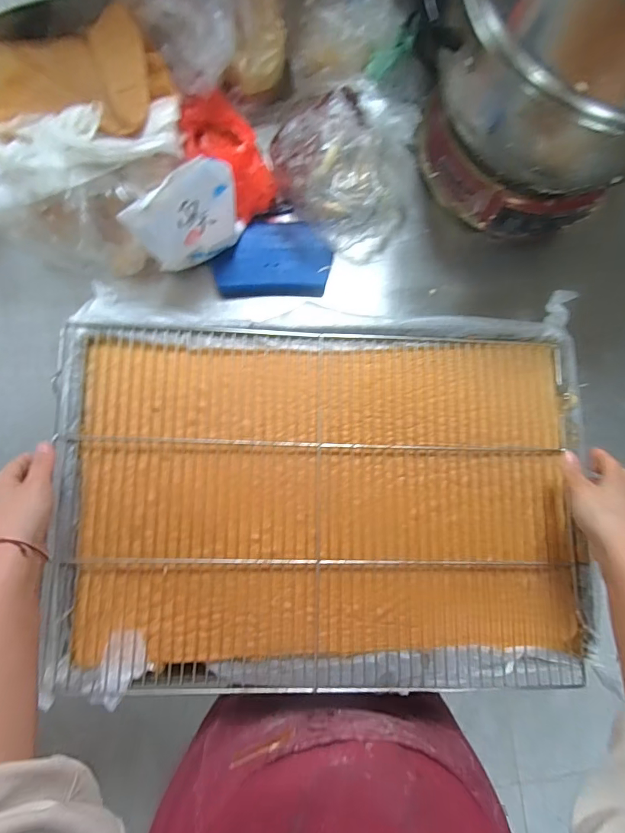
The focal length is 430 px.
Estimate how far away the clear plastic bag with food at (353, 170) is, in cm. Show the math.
Edge pixels: (353, 79), (353, 263)
Physical size ≈ 22.3 cm
Apparent size = 263 − 79 = 184 px
Distance = focal length × physical size ÷ apparent size = 430 × 22.3 ÷ 184 = 52.1 cm
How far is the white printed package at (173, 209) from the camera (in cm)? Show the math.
Edge pixels: (136, 241), (230, 167)
Physical size ≈ 13.3 cm
Apparent size = √((230 − 136)² + (241 − 167)²) = 120 px
Distance = focal length × physical size ÷ apparent size = 430 × 13.3 ÷ 120 = 47.7 cm
